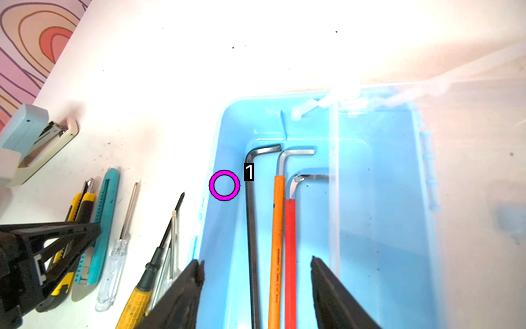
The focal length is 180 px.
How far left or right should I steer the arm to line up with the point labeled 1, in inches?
Left: 1.0 in.
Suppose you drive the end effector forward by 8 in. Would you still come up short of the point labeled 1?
No.
